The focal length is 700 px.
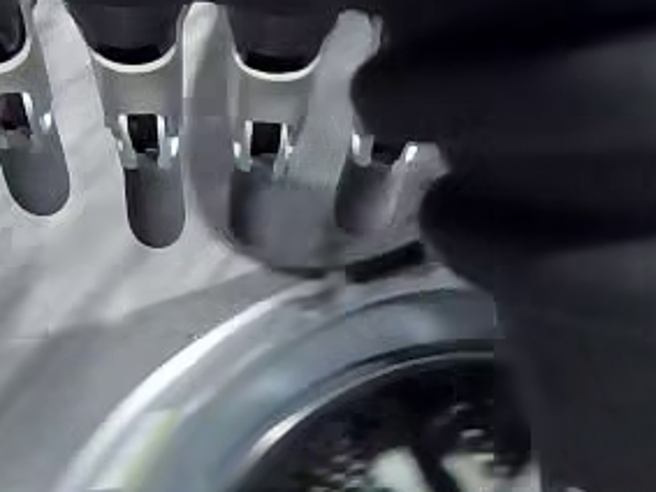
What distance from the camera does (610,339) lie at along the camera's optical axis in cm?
6.1

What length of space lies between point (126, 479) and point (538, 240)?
0.507 meters

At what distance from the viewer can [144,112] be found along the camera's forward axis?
14.3cm

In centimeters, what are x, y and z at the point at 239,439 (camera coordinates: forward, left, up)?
(56.7, 7.4, -16.2)

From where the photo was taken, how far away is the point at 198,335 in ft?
2.157

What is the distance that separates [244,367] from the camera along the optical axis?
1.976 feet

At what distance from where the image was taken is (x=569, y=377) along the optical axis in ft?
0.222

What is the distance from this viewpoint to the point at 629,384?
0.063 m

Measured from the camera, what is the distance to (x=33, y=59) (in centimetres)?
12.8

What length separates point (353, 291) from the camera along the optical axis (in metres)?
0.608

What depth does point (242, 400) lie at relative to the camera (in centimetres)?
58.6

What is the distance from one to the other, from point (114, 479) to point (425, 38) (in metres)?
0.520

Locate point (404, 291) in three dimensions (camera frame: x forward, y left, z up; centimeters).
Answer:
(57.9, -6.2, -3.9)

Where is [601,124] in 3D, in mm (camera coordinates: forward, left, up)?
(52, -19, 8)
